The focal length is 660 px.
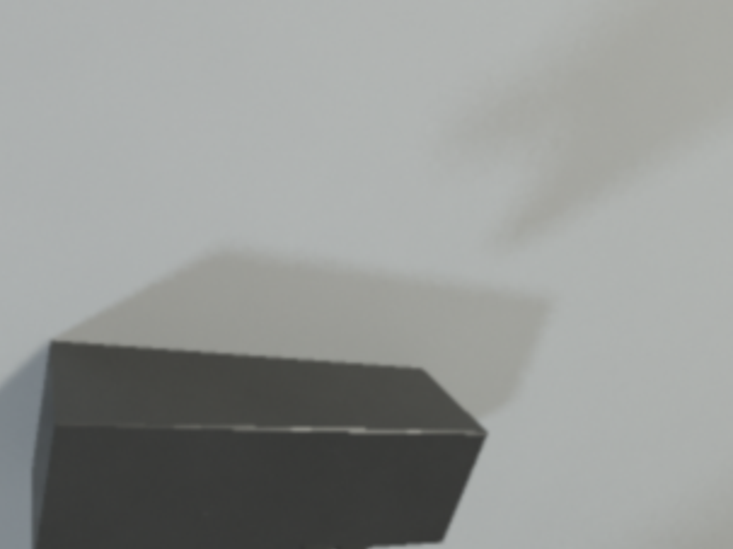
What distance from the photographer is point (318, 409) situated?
0.694ft

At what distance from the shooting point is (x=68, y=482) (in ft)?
0.556

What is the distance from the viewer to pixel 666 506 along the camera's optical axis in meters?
0.400

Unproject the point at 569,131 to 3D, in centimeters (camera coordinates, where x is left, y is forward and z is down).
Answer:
(-7.7, 26.1, -5.4)

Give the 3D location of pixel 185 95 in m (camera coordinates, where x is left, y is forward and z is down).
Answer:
(0.054, 0.195, -0.053)

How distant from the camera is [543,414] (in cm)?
31.9

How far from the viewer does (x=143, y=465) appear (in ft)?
0.583

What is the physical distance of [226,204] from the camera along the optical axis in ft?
0.695

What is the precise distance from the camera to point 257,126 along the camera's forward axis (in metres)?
0.207

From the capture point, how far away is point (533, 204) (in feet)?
0.876
